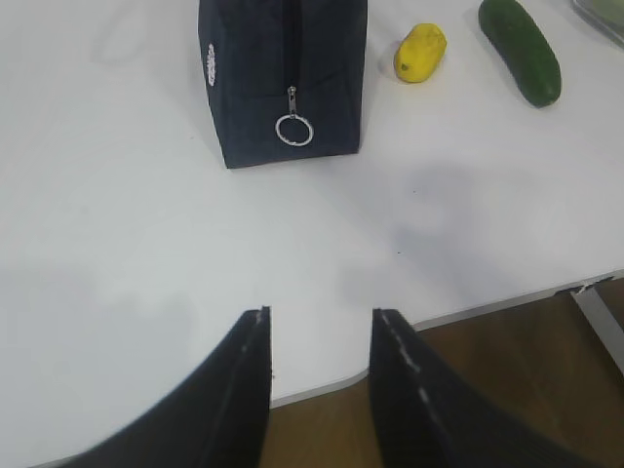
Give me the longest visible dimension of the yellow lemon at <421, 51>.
The real-world length of the yellow lemon at <421, 51> comes to approximately 0.061 metres.

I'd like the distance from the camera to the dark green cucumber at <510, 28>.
From the lens, the dark green cucumber at <510, 28> is about 0.496 metres away.

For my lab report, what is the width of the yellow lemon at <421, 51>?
Edge to edge, the yellow lemon at <421, 51> spans 0.040 metres.

